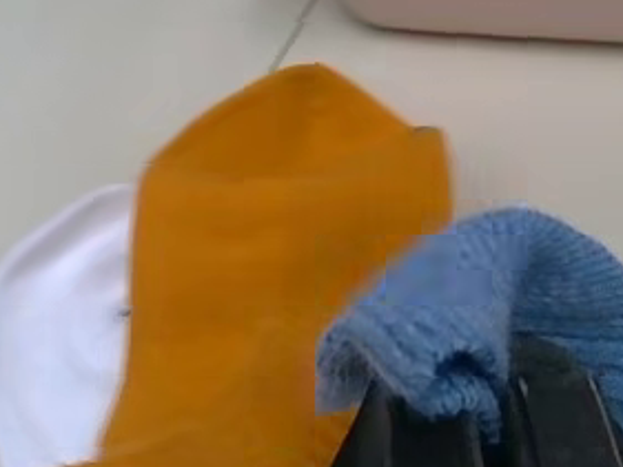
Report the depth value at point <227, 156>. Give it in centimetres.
26.3
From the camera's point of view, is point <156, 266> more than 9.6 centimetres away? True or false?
True
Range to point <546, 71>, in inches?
11.5
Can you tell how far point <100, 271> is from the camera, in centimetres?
24.0
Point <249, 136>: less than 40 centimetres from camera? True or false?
True
